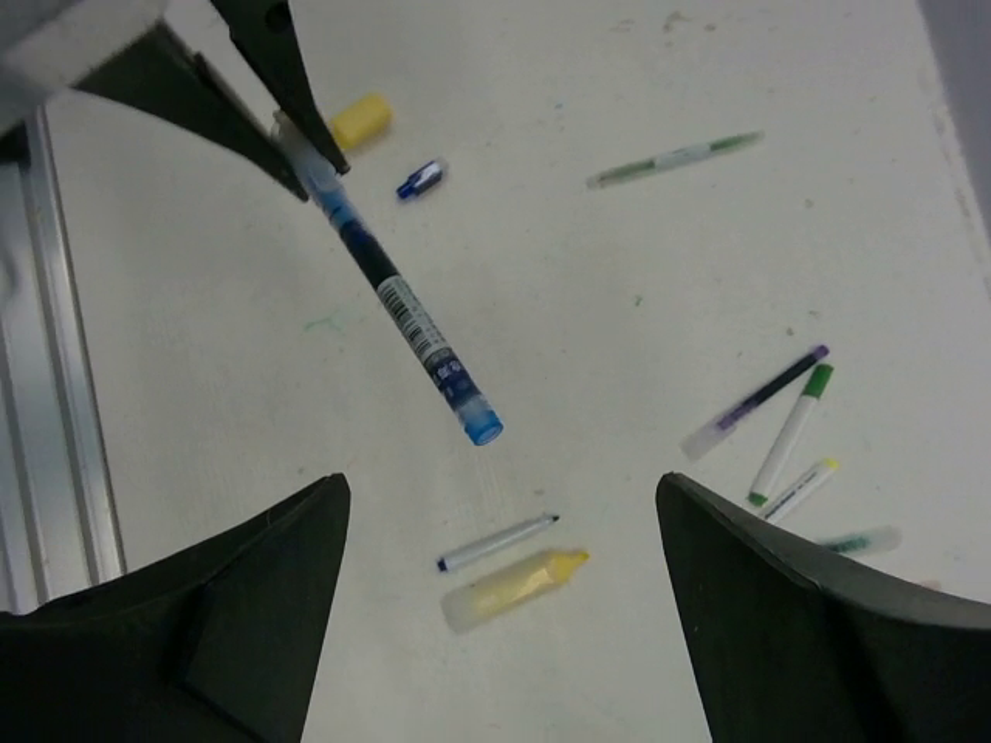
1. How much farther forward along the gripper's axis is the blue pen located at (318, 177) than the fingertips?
approx. 3.9 in
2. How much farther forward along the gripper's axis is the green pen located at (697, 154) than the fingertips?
approx. 14.1 in
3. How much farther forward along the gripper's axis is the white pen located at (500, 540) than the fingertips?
approx. 4.0 in
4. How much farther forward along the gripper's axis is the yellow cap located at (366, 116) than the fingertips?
approx. 12.7 in
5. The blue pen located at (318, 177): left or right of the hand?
left
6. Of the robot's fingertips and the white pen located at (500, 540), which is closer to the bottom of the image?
the white pen located at (500, 540)
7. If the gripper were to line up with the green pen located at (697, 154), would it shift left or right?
right
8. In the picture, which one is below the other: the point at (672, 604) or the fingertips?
the point at (672, 604)
